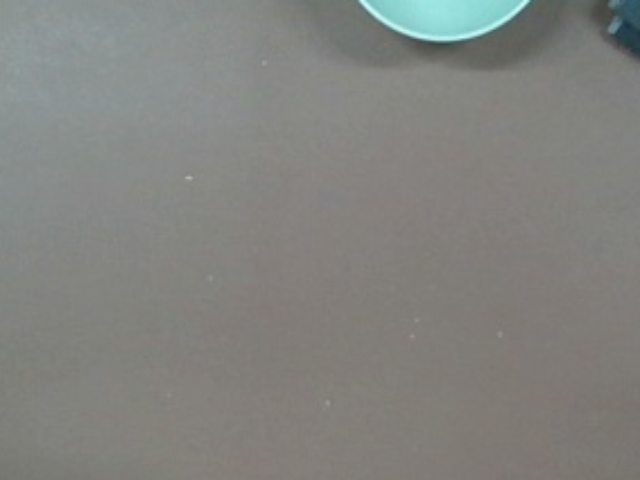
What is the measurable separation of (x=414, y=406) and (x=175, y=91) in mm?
242

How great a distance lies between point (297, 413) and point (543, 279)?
0.18 m

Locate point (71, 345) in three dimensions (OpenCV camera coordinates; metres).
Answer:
(-0.159, 0.069, 0.572)

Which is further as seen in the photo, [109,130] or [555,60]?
[109,130]

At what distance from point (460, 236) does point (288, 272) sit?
0.11m

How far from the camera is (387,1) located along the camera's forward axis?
1.659 ft

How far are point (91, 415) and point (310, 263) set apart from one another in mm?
176

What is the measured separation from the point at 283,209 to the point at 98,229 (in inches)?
4.63

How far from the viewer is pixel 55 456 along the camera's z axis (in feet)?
1.90

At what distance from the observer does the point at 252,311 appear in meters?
0.55

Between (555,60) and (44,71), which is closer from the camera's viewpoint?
(555,60)

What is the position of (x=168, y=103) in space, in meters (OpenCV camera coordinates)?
(-0.090, -0.081, 0.552)

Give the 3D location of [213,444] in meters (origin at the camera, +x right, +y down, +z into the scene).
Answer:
(-0.069, 0.133, 0.564)

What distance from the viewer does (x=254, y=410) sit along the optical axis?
1.834 ft

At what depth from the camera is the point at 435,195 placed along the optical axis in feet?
1.75

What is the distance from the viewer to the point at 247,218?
1.807 ft

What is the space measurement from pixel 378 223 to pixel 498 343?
0.10 meters

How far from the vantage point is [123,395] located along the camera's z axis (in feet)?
1.87

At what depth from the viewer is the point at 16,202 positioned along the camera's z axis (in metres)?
0.57

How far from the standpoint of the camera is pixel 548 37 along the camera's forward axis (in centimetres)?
52.0
